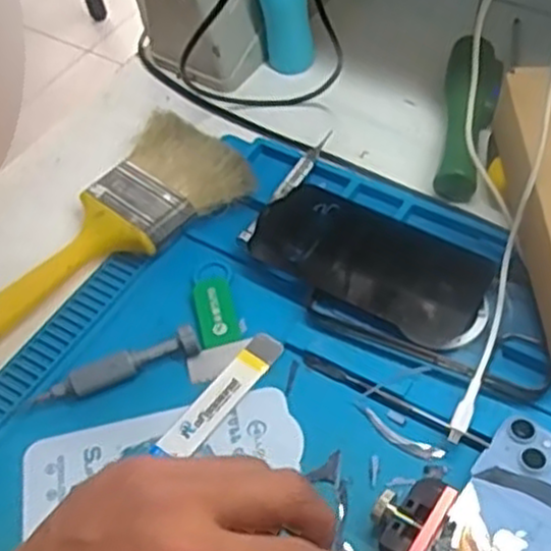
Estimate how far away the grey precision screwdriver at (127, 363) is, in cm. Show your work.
Edge pixels: (34, 400), (197, 337)
True span across the view ≈ 9.9 cm
Span in the image = √((197 − 34)² + (400 − 337)²) = 175 px
Focal length ≈ 760 px
Depth = focal length × true span ÷ span in the image = 760 × 9.9 ÷ 175 = 43.0 cm
